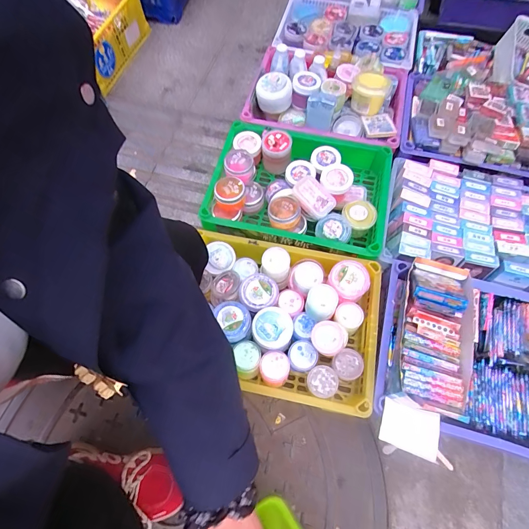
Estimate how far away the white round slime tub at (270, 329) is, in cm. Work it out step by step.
Opposite edges: (272, 306), (272, 350)
True span ~ 7.9 cm
Span in the image = 350 - 306 = 44 px
Focal length ~ 320 px
Distance from the camera = focal length * true span / span in the image = 320 * 7.9 / 44 = 57.5 cm
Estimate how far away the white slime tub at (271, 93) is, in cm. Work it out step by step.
Opposite edges: (273, 72), (273, 114)
True span ~ 10.8 cm
Span in the image = 114 - 72 = 42 px
Distance from the camera = focal length * true span / span in the image = 320 * 10.8 / 42 = 82.3 cm
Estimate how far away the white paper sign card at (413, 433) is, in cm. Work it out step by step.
Opposite edges: (381, 419), (439, 439)
True span ~ 9.7 cm
Span in the image = sqrt((439 - 381)**2 + (439 - 419)**2) = 61 px
Distance from the camera = focal length * true span / span in the image = 320 * 9.7 / 61 = 50.9 cm
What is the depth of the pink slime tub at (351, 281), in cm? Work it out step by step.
Opposite edges: (327, 280), (370, 280)
True span ~ 8.3 cm
Span in the image = 370 - 327 = 43 px
Distance from the camera = focal length * true span / span in the image = 320 * 8.3 / 43 = 61.8 cm
